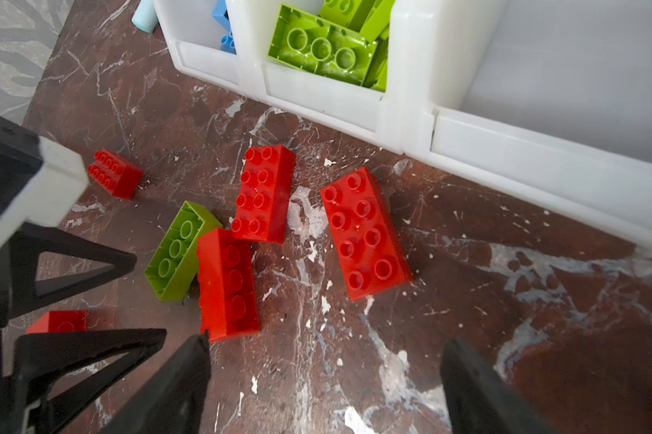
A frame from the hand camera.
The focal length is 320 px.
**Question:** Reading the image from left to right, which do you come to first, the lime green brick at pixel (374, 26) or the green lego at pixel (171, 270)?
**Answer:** The green lego

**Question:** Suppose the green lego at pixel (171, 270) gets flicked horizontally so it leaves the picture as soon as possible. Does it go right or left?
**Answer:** Left

